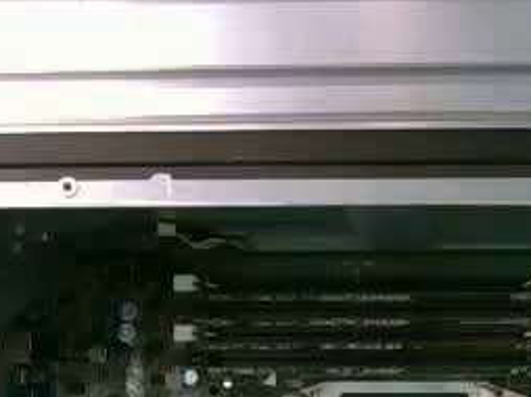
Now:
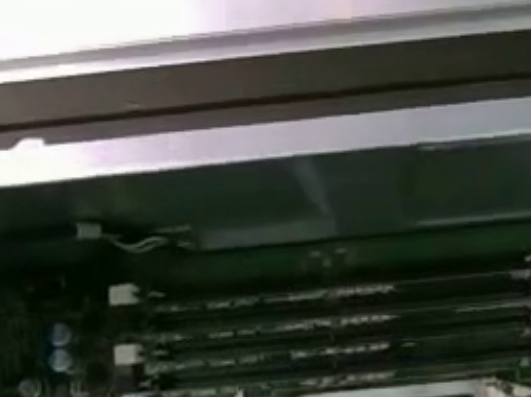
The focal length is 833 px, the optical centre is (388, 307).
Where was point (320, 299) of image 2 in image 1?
[348, 302]
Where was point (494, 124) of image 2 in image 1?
[499, 195]
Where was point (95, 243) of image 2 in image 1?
[166, 239]
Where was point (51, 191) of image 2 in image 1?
[170, 212]
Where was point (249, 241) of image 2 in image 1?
[293, 248]
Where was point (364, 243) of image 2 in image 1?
[389, 258]
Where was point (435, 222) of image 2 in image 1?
[451, 246]
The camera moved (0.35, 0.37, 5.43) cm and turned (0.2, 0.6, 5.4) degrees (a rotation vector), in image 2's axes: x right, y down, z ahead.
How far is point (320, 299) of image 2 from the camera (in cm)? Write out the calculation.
Match in image 1: (348, 302)
Lens distortion: small
With the camera's turn undone = (348, 302) rotated by (-0.2, -0.6, -5.4) degrees = (339, 309)
Disparity in x = 339 - 320 = 19 px
Pixels from centre = 339 - 388 = -49 px
Depth = (focal length * move right - pixels from centre * move ahead) / disparity = (833 * 0.35 - (-49) * 5.43) / 19 = (291.55 - (-266.07)) / 19 = 557.62 / 19 = 29.3 cm
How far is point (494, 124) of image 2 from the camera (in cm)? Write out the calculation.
Match in image 1: (499, 195)
Lens distortion: small
With the camera's turn undone = (499, 195) rotated by (-0.2, -0.6, -5.4) degrees = (479, 189)
Disparity in y = 189 - 124 = 65 px
Pixels from centre = 189 - 307 = -118 px
Depth = (focal length * move down - pixels from centre * move ahead) / disparity = (833 * 0.37 - (-118) * 5.43) / 65 = (308.21 - (-640.74)) / 65 = 948.95 / 65 = 14.6 cm
